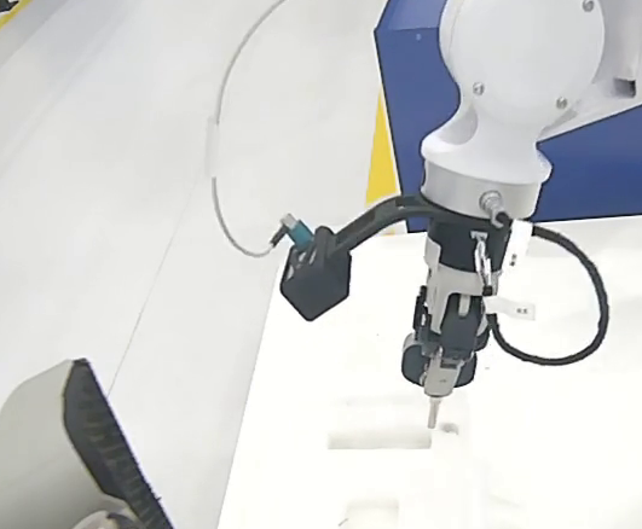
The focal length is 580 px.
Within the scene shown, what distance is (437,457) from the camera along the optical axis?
0.487 metres

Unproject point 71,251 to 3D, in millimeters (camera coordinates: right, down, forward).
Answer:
(-782, -31, 2009)

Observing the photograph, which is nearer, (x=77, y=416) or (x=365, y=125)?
(x=77, y=416)

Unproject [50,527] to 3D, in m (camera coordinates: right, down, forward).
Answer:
(-0.041, 0.039, 0.087)

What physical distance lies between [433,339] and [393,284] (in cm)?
31.6

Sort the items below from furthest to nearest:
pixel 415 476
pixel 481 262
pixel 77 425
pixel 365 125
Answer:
pixel 365 125 > pixel 415 476 > pixel 481 262 > pixel 77 425

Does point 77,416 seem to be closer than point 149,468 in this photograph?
Yes

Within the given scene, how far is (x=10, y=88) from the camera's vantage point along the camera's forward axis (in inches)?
123.83

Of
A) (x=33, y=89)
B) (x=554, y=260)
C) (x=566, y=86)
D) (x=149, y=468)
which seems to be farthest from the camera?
(x=33, y=89)

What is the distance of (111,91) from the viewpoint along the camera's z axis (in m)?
2.846

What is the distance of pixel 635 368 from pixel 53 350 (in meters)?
1.552

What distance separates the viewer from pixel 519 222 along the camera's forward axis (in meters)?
0.353

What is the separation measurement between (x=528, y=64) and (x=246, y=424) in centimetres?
43.3

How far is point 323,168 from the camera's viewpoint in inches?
80.64

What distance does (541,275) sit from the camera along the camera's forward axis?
2.183 ft

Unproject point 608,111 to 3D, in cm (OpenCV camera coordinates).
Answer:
(16.4, -8.9, 33.0)

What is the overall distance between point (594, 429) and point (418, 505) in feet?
0.620

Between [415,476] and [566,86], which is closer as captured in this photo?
[566,86]

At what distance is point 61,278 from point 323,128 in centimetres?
101.4

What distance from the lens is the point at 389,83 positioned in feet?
2.446

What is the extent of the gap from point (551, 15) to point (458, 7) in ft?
0.152

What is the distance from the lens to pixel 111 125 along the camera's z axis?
2608 mm

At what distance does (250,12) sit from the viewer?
3164mm
